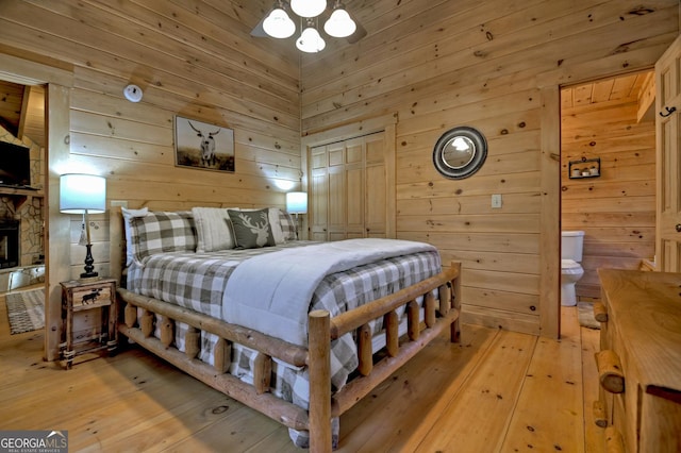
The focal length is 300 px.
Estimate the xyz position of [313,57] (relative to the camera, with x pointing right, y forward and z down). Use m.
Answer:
(-0.35, 3.91, -2.20)

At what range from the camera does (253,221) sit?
268 cm

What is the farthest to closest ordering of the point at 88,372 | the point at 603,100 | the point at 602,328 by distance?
the point at 603,100, the point at 88,372, the point at 602,328

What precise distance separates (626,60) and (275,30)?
97.6 inches

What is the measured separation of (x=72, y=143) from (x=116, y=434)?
80.4 inches

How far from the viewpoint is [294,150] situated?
396cm

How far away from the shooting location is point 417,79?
3021mm

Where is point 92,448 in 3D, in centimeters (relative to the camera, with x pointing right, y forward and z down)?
(-105, 126, 93)

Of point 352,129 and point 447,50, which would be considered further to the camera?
point 352,129

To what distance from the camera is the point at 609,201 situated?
3391mm

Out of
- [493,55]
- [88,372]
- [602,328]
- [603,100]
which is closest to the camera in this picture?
[602,328]

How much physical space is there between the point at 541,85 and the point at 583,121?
1.77 meters

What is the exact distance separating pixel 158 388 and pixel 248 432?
732 mm

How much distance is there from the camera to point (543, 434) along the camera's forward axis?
4.32 feet

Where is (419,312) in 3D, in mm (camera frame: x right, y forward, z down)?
(509, 1923, 550)

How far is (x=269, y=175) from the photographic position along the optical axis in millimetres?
3662

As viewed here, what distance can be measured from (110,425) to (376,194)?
280 cm

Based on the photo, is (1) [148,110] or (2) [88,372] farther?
(1) [148,110]

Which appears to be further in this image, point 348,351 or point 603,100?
point 603,100

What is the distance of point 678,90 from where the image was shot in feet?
5.65

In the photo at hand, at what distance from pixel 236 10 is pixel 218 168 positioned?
70.8 inches

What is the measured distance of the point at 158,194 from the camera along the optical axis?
106 inches

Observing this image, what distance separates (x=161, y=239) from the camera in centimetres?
231
